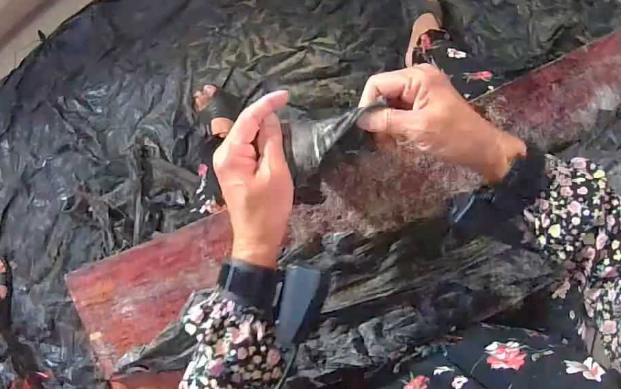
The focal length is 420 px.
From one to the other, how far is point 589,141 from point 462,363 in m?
0.329

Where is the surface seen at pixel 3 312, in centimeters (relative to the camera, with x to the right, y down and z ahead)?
(-91.4, 38.8, 99.3)

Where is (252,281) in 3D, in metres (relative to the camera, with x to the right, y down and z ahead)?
(-0.047, 0.072, 0.341)

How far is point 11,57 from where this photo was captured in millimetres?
1120

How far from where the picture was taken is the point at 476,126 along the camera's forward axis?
0.316 m

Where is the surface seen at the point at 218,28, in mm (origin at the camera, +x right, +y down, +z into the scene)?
(-234, -429, 1013)

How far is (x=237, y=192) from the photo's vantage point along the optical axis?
33.8cm

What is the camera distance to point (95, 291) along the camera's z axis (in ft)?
1.640

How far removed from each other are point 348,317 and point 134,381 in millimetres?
293

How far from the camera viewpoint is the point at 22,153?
3.533 feet

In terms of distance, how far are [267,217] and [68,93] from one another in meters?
1.054

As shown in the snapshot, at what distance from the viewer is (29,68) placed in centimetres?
111.5

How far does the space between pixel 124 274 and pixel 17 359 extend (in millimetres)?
885

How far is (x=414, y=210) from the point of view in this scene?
1.544 ft

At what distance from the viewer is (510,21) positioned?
33.62 inches

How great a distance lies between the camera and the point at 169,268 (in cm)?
49.1
